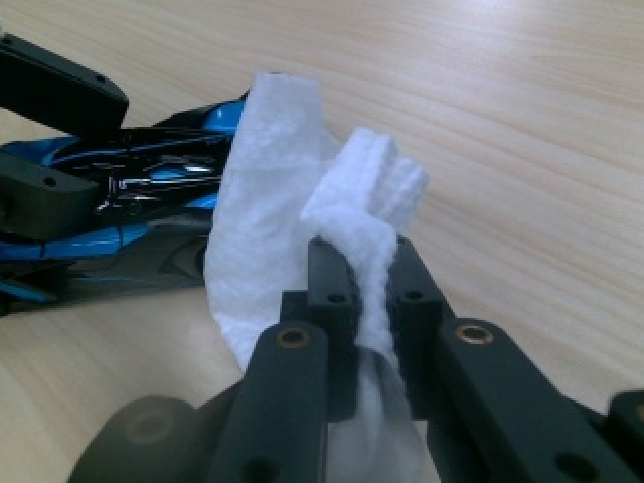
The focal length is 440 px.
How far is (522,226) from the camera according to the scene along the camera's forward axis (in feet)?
0.473

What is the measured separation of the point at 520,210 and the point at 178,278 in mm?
116

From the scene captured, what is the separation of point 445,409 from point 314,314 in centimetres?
2.5

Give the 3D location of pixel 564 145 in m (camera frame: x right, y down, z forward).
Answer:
(0.091, -0.036, 0.164)

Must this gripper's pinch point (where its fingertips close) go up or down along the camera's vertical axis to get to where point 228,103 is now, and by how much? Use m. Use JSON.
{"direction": "up", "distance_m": 0.057}

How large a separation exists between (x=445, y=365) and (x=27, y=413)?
0.417 feet

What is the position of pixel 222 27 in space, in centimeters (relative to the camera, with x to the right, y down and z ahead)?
(-6.1, -13.1, 26.5)

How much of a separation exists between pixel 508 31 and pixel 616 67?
5.4cm

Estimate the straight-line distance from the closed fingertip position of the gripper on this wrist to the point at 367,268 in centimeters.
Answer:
3.4

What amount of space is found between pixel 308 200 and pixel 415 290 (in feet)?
0.105

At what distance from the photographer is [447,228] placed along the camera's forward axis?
148mm

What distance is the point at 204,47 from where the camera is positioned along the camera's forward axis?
0.825 feet

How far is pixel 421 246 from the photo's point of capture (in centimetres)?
14.5

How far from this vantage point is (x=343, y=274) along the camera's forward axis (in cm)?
7.6

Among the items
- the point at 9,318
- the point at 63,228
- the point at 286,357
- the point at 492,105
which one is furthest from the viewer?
the point at 492,105

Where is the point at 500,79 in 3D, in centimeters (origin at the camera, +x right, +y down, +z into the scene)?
(7.9, -7.2, 19.5)

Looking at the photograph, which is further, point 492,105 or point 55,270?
point 492,105

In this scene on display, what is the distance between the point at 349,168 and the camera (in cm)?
9.1

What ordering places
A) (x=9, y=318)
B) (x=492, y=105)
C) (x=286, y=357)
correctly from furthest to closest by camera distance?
(x=492, y=105)
(x=9, y=318)
(x=286, y=357)

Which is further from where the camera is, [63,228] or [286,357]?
[63,228]

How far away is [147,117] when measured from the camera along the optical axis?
215mm

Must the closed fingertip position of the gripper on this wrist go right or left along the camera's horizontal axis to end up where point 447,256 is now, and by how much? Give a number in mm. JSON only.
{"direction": "right", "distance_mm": 33}

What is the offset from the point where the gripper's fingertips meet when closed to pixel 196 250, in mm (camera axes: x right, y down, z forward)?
(-46, -4, 22)

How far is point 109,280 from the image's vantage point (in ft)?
0.459

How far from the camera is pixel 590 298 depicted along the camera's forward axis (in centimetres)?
12.5

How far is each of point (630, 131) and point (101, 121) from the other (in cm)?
19.4

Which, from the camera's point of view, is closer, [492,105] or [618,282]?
[618,282]
